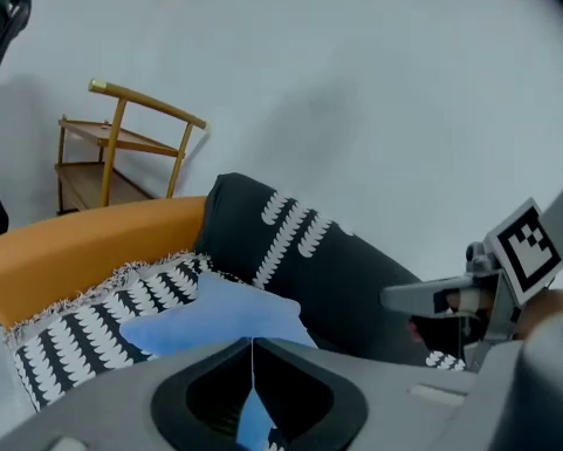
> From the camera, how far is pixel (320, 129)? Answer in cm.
46.6
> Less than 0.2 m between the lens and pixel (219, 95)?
no
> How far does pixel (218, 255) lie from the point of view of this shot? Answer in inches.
19.7
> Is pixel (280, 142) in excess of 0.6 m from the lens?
no
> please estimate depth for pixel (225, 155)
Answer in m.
0.565
